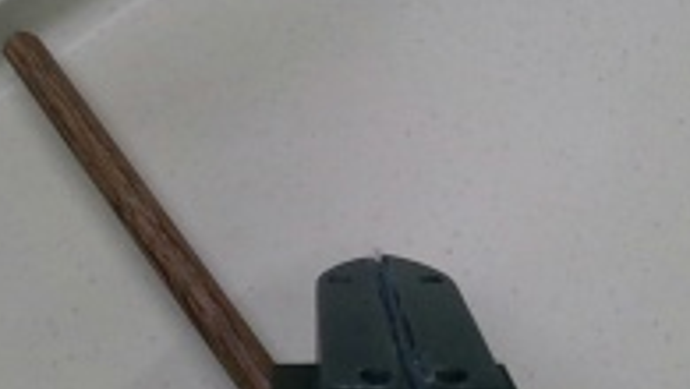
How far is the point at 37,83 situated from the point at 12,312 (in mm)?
42

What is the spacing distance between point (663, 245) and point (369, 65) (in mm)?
58

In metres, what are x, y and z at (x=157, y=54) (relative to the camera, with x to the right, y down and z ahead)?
(-0.035, -0.025, 0.143)

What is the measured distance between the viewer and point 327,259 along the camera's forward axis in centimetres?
12.2

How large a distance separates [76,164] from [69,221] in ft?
0.037

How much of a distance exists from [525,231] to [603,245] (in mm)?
12

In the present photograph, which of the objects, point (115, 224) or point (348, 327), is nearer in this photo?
point (348, 327)

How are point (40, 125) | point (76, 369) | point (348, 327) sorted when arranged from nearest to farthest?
point (348, 327) < point (76, 369) < point (40, 125)

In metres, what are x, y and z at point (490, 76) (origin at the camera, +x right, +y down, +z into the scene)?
(0.025, -0.020, 0.140)

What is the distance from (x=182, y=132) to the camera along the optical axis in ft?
0.442

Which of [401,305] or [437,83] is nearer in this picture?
[401,305]

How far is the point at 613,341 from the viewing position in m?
0.115

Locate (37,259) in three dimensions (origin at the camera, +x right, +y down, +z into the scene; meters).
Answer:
(-0.051, 0.011, 0.123)

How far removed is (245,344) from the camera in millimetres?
113

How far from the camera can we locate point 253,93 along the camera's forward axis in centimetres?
13.9

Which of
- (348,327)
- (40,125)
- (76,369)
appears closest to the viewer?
(348,327)

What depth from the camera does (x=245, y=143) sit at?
13.3cm

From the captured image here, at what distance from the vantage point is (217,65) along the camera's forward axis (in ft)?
0.465

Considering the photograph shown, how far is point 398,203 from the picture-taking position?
0.127 metres

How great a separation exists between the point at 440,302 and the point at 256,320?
0.129ft

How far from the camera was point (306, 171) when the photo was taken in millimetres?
130

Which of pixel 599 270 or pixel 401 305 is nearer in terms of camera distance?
pixel 401 305

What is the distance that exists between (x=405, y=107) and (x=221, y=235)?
3.9cm
